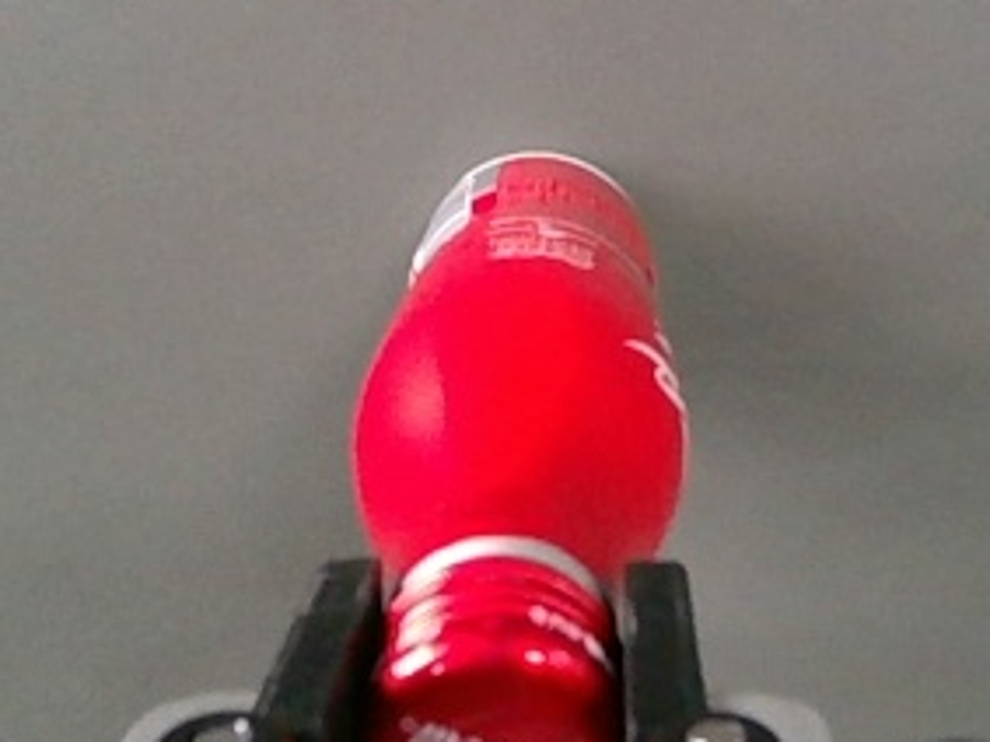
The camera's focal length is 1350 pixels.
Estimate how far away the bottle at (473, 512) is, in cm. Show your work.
Real size ≈ 4.3 cm
Edge pixels: (362, 512), (673, 512)
Size in the image = 673 − 362 = 311 px
Distance from the camera = focal length × real size / size in the image = 1350 × 4.3 / 311 = 18.7 cm
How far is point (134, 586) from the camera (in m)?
0.326
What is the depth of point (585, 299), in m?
0.203
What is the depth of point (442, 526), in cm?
16.3
